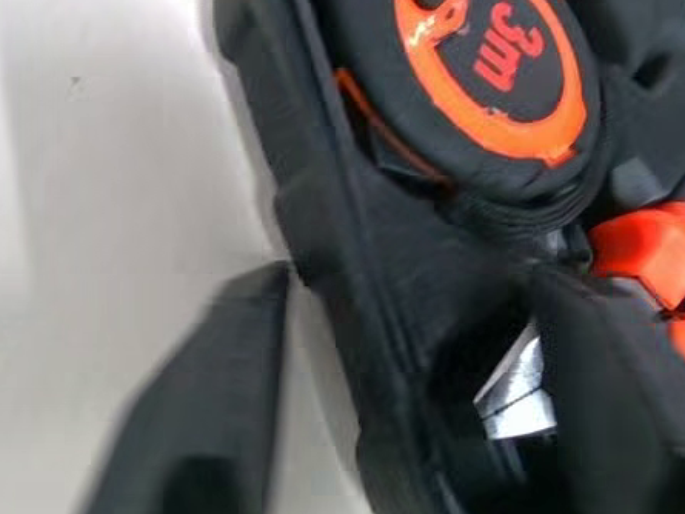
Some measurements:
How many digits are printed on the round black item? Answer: Just one
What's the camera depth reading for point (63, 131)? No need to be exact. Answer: 11 cm
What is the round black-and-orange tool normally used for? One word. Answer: Measuring
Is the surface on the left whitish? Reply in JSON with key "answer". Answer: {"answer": "yes"}
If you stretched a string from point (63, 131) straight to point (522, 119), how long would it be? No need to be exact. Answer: 8 cm
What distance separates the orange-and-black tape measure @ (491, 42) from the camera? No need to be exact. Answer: 11 cm
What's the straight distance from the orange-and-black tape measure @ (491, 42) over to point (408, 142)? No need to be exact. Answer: 3 cm
